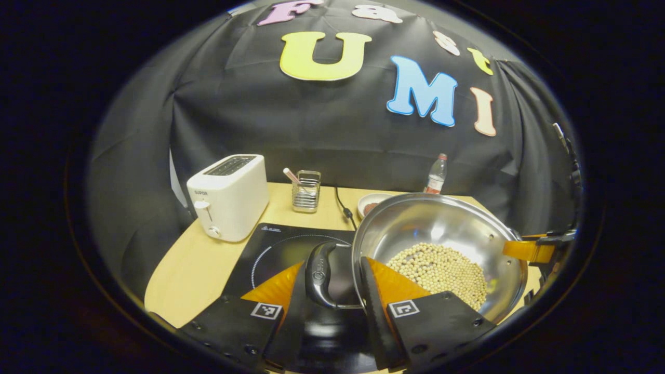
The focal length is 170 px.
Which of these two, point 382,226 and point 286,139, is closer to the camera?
point 382,226

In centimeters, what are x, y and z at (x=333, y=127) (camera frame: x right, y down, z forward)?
(0.6, -26.5, 57.8)

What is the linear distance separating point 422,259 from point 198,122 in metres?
0.878

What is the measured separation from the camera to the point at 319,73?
46.2cm

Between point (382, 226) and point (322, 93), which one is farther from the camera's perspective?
point (322, 93)

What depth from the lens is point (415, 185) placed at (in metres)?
0.693

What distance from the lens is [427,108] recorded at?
53.9 cm

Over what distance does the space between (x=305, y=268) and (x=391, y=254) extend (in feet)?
0.495

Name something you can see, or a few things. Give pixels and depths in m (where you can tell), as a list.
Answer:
- steel pot (436, 223): 0.254 m
- wire utensil holder (305, 191)
- black induction cooktop (273, 249): 0.296 m
- white toaster (228, 195): 0.298 m

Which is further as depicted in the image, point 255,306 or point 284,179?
point 284,179

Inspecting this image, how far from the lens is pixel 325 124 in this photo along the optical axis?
22.48 inches

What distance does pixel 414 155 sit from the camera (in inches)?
24.84

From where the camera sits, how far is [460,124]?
0.554 m

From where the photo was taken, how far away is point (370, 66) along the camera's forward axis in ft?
1.522

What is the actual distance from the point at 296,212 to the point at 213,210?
268mm

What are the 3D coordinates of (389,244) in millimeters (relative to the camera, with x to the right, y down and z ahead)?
(87, 94, 229)

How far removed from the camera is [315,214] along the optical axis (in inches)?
20.31

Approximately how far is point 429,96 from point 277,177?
2.538 feet
